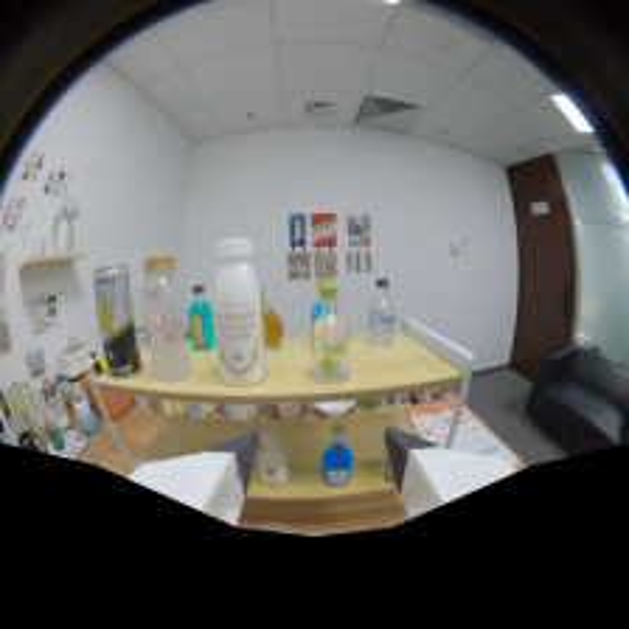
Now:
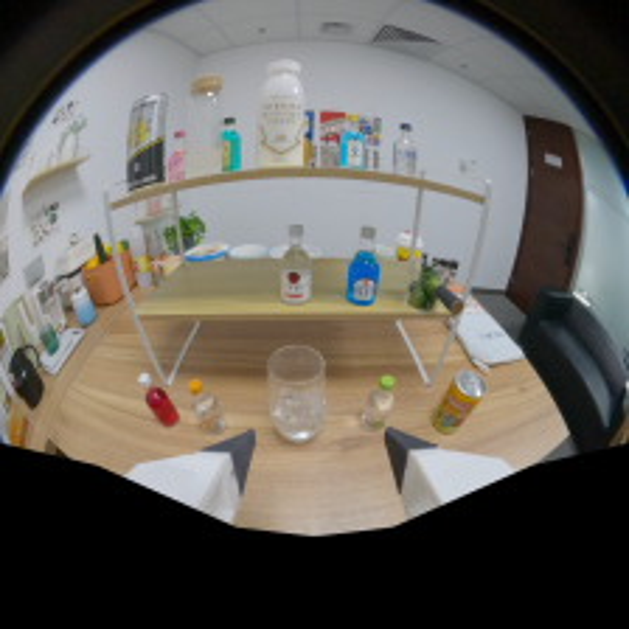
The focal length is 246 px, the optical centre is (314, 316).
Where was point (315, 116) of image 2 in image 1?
[307, 220]
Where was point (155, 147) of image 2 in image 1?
[125, 334]
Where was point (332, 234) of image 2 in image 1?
hidden
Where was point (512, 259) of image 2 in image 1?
[512, 331]
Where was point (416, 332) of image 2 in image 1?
hidden
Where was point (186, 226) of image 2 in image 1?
hidden
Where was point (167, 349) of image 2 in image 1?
hidden
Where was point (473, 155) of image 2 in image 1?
[462, 235]
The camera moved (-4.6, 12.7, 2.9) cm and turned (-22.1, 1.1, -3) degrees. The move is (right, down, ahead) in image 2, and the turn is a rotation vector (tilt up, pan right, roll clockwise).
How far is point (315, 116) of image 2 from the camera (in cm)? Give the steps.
Same point in image 1: (307, 220)
Lens distortion: too large to triangulate
Depth ~ 146.8 cm
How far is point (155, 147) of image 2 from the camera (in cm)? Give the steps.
Same point in image 1: (125, 334)
Lens distortion: too large to triangulate
Depth ~ 19.1 cm
